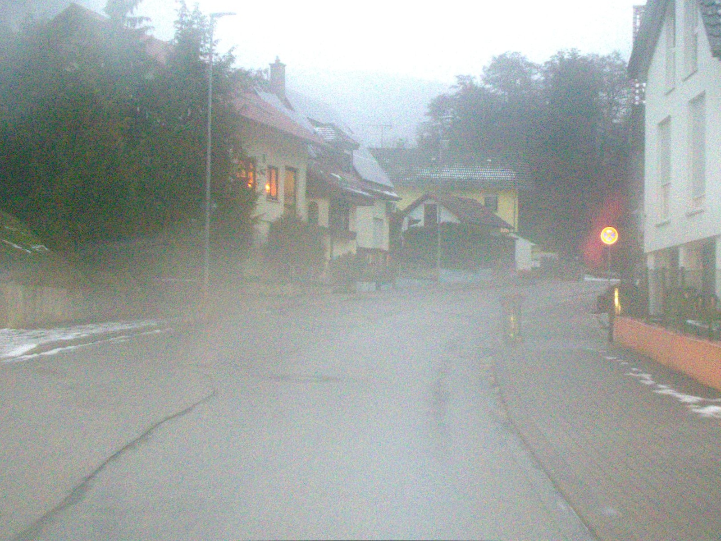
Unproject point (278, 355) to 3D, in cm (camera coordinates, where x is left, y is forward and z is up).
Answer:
(121, 2291, -126)

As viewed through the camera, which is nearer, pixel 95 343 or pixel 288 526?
pixel 288 526

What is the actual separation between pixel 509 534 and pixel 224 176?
37129 mm

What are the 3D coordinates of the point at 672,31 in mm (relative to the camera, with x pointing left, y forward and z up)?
(-7013, 34681, 5328)

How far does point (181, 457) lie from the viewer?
11.2m

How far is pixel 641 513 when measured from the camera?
29.8 feet

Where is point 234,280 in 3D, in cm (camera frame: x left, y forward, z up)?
(365, 4460, -28)

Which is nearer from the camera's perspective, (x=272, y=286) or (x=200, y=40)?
(x=200, y=40)

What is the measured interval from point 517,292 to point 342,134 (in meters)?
41.4

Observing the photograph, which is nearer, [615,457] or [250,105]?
[615,457]

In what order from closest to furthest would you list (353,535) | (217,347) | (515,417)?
1. (353,535)
2. (515,417)
3. (217,347)

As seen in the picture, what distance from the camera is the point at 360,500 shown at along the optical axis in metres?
9.59

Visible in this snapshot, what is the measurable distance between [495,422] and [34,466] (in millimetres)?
4944

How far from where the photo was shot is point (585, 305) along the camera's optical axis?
56549 mm

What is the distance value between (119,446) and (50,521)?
326cm

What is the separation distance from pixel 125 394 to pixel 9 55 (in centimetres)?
1876

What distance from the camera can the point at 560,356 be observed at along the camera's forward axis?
71.4ft

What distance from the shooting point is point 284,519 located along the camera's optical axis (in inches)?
350

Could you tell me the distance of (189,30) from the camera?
46.2 metres

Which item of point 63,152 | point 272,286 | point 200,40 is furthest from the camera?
point 272,286

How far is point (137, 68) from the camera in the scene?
143 ft

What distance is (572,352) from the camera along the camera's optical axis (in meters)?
24.1

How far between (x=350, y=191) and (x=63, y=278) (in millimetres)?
34569
